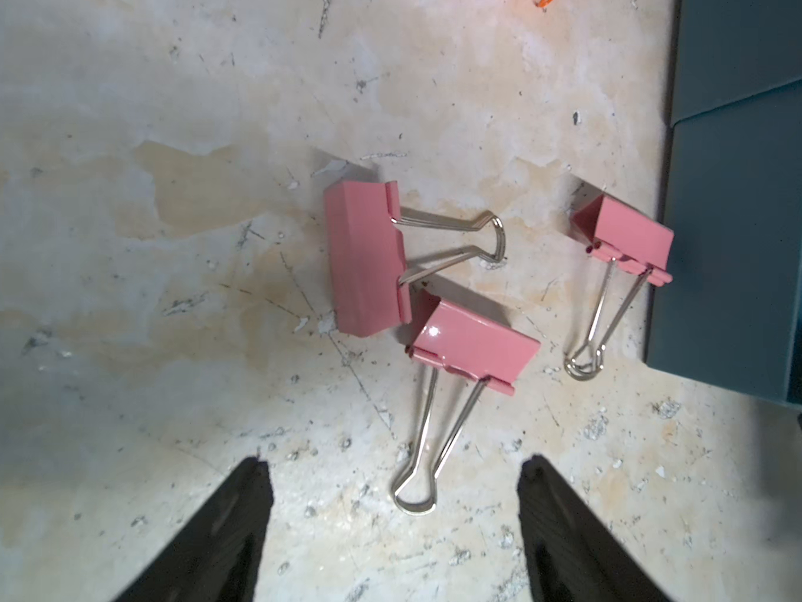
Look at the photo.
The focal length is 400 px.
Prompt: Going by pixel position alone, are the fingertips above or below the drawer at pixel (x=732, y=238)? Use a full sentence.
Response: The fingertips appear below the drawer at pixel (x=732, y=238) in the picture.

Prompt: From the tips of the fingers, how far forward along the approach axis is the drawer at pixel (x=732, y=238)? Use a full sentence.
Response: In the pointing direction, the distance still to close between the jaws and the drawer at pixel (x=732, y=238) is 105 mm.

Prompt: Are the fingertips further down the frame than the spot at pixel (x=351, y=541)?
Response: No.

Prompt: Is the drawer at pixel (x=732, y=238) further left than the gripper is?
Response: No

